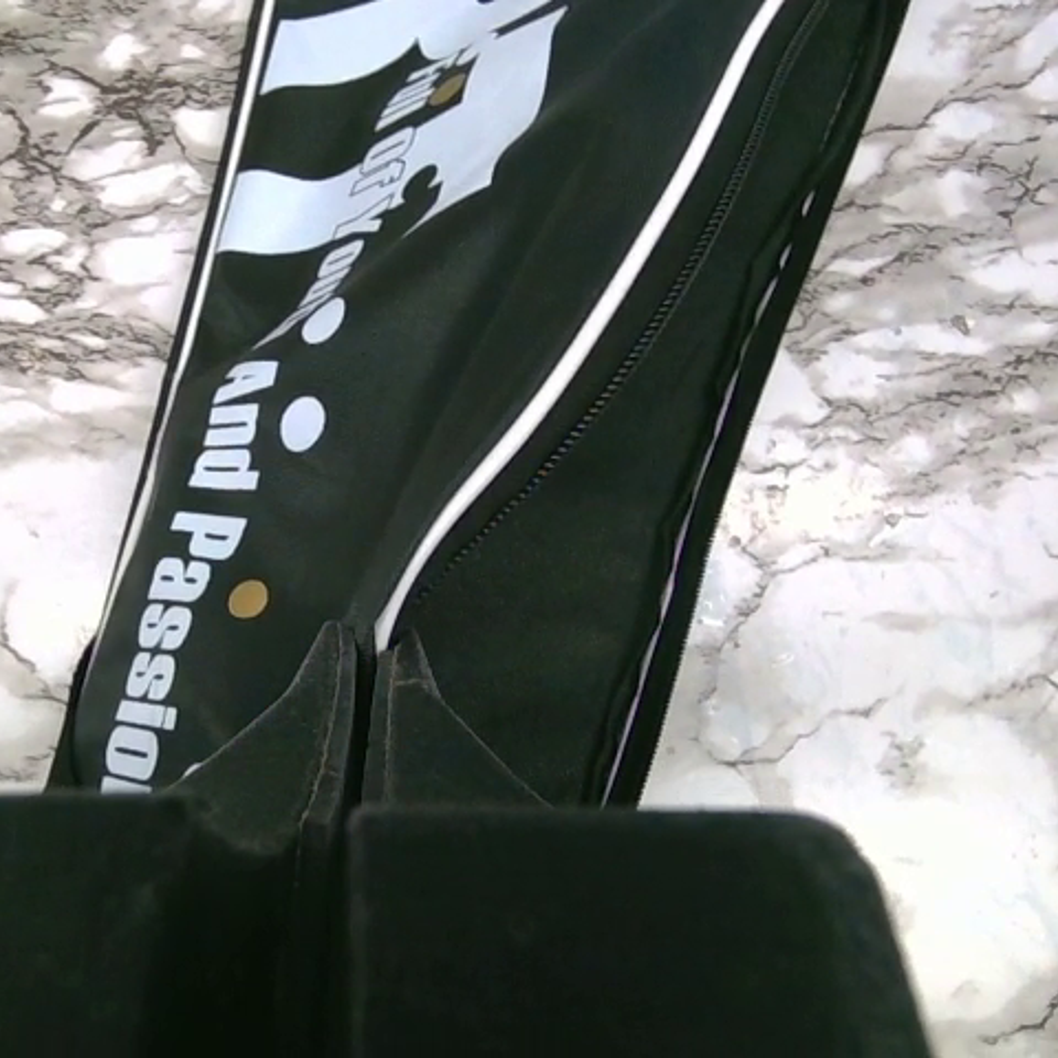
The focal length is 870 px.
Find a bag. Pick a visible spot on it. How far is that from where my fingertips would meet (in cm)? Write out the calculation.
Where the fingertips would meet: at (374, 648), depth ≈ 14.9 cm
Bag: at (516, 230), depth ≈ 17.9 cm
Forward = object depth - fingertip depth = 17.9 - 14.9 = 3.0 cm
Right of the fingertips ≈ 2.8 cm
Down from the fingertips ≈ -8.3 cm
Distance = √(forward² + right² + down²) = √(3.0² + 2.8² + (-8.3)²) = 9.3 cm
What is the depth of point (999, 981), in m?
0.248
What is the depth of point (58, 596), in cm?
25.8
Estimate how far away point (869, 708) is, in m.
0.259
